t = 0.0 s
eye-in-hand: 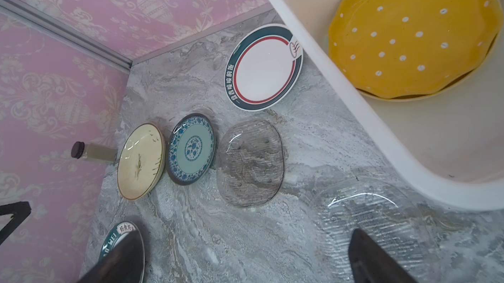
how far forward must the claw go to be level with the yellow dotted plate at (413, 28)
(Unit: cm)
It's 27.2 centimeters.
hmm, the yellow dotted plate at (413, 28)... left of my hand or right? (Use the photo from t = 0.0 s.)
Going by the photo, right.
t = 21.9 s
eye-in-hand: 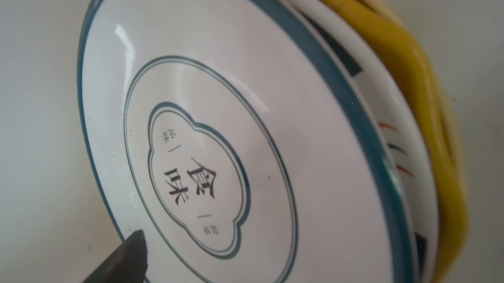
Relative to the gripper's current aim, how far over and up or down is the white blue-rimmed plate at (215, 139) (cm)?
1.1 centimeters to the left and 3.2 centimeters up in the gripper's frame.
